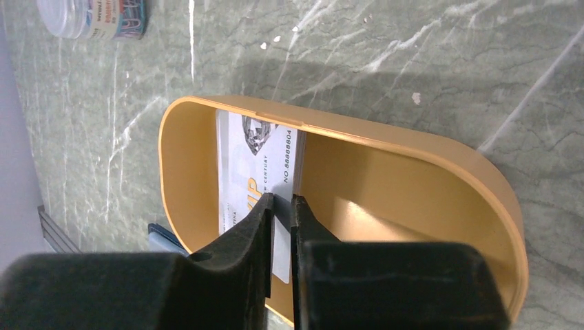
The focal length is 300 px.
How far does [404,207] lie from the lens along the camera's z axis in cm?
14.2

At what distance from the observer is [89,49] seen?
0.315 m

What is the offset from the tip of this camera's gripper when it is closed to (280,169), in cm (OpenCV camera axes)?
(-0.2, -1.6, -0.6)

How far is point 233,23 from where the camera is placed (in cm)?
18.6

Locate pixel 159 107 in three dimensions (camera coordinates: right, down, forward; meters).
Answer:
(-0.119, -0.048, 0.257)

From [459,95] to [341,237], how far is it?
0.093 meters

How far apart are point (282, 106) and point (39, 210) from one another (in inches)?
27.85

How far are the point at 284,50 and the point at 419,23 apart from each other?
0.073 metres

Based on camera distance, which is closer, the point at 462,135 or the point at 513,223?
the point at 513,223

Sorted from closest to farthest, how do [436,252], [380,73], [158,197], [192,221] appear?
[436,252] < [380,73] < [192,221] < [158,197]

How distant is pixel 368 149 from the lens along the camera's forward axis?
147mm

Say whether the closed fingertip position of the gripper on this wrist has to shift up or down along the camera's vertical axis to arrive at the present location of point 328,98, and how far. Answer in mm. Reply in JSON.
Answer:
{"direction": "up", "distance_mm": 53}

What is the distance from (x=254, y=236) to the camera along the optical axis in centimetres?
8.9

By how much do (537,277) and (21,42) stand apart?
25.48 inches

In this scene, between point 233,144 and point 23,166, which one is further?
point 23,166

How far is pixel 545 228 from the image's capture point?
114 mm

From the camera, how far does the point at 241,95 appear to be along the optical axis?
7.17 inches

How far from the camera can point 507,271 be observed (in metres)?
0.103

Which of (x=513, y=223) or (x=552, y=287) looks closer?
(x=513, y=223)

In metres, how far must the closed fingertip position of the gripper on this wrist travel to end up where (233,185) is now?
0.037

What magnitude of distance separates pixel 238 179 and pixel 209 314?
0.127 meters

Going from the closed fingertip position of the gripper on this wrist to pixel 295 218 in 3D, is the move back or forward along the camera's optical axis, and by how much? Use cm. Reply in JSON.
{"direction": "back", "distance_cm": 4.3}

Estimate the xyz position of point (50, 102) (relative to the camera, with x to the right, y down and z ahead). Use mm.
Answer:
(-357, -88, 427)

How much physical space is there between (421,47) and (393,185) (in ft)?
0.206

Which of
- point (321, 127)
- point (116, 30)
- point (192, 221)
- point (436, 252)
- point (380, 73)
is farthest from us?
point (116, 30)

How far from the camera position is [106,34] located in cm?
22.6

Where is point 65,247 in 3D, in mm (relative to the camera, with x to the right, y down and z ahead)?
(-440, 160, 562)
